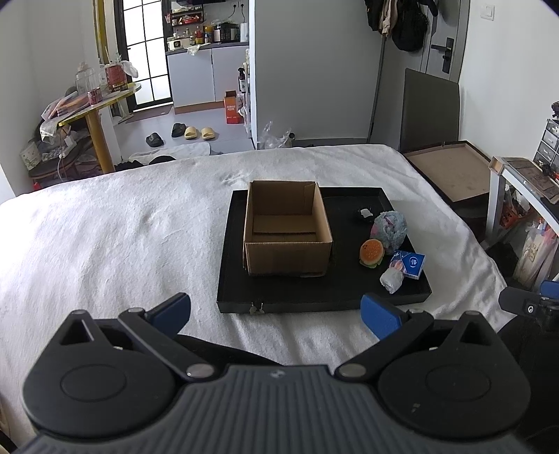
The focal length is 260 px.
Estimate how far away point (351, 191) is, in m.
0.636
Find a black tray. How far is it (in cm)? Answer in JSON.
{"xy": [280, 304], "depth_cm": 39.4}
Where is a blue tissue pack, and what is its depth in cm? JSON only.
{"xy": [411, 264], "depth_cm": 44.2}
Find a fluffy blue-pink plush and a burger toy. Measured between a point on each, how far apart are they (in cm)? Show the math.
Fluffy blue-pink plush: pixel (390, 226), depth ≈ 49.1 cm
Burger toy: pixel (372, 253), depth ≈ 47.3 cm
Difference in the image plane ≈ 7.0 cm
Depth difference = 49.1 - 47.3 = 1.8 cm
Straight-line distance = sqrt(difference in the image plane^2 + depth difference^2) = sqrt(7.0^2 + 1.8^2) = 7.2 cm
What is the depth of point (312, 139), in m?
1.743
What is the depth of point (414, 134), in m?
0.880
